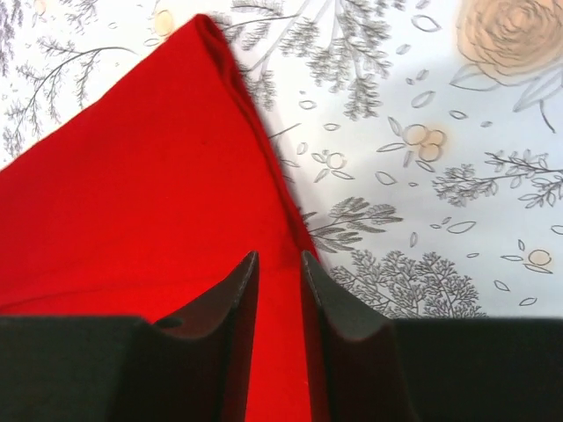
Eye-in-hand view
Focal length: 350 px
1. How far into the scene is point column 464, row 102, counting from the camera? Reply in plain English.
Somewhere near 13.4 cm.
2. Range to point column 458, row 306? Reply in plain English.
It's 16.2 cm away.
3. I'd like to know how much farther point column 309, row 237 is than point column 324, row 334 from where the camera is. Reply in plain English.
Around 11.0 cm, I think.
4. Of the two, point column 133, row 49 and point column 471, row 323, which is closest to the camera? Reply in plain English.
Point column 471, row 323, I think.
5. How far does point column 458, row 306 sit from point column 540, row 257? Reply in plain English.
~4.1 cm
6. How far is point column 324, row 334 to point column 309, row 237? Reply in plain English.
About 11.1 cm, straight-line.
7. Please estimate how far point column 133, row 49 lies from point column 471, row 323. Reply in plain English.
They're about 21.0 cm apart.
